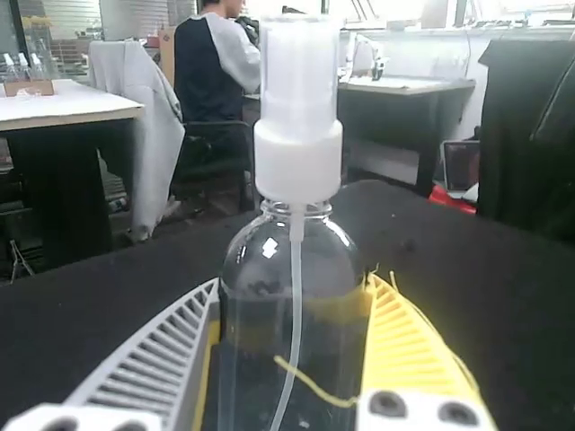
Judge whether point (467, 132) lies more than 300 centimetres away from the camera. No.
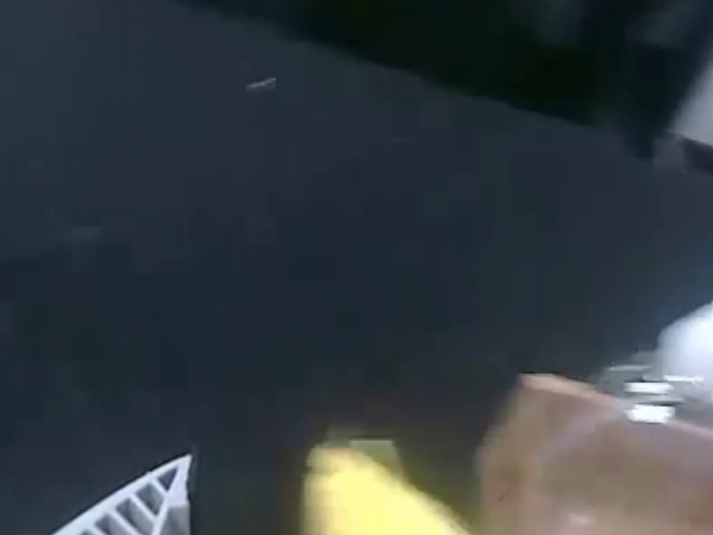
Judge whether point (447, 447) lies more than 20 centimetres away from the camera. Yes.
